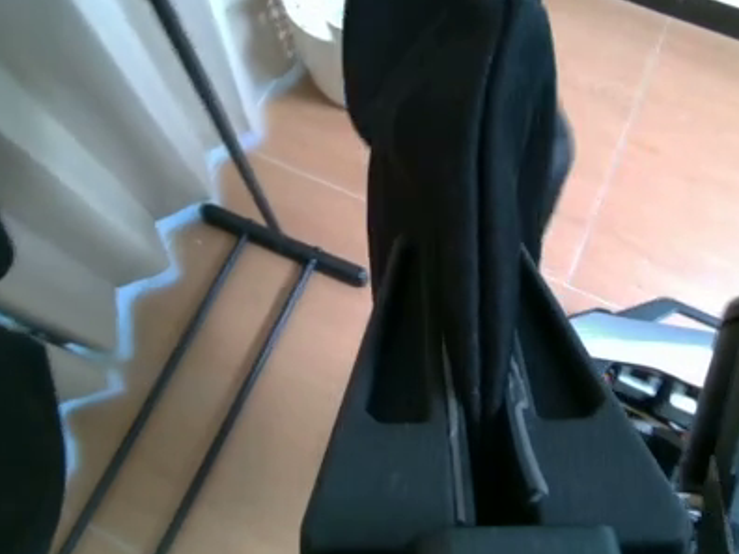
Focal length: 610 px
Depth reading at the surface at 271,362? Reply in plain English.
Depth: 1.30 metres.
I'd like to know how much farther the surface at 670,135 is than the surface at 23,25 from where the camera is. Reply in plain English.
About 0.58 metres.
how far away is the surface at 211,541 from the camera in this shot
Reply in plain English.
Depth: 1.20 metres.
Is it the surface at 674,353 or the surface at 331,191 that's farther from the camera? Reply in plain English.
That would be the surface at 331,191.
How far is the surface at 94,540 from where the picture was taken? Reply in plain English.
It's about 1.22 metres away.
